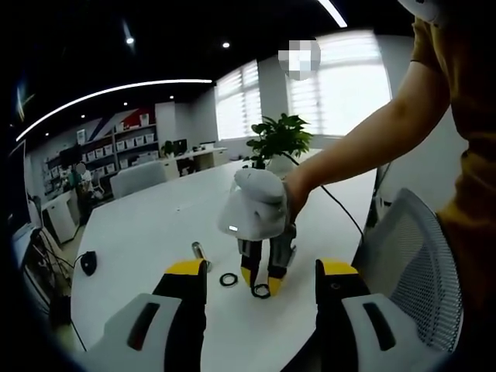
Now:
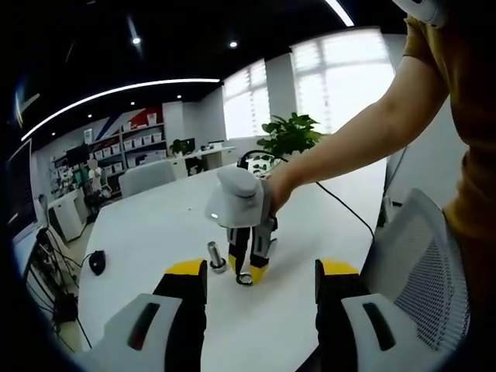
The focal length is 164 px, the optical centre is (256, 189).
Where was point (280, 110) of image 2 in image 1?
[271, 111]
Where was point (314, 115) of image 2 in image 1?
[304, 115]
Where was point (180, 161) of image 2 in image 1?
[171, 162]
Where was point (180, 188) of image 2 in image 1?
[172, 189]
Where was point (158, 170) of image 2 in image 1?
[150, 171]
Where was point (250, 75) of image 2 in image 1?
[242, 76]
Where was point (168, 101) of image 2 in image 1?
[161, 102]
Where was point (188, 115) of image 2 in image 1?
[180, 115]
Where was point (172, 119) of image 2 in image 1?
[164, 120]
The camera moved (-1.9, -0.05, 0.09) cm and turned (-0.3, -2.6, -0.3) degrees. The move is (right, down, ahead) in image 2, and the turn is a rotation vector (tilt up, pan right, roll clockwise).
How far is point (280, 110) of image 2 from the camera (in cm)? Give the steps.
Same point in image 1: (271, 111)
Lens distortion: too large to triangulate
Depth ~ 268.5 cm
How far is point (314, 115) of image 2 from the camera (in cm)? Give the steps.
Same point in image 1: (304, 115)
Lens distortion: too large to triangulate
Depth ~ 230.1 cm
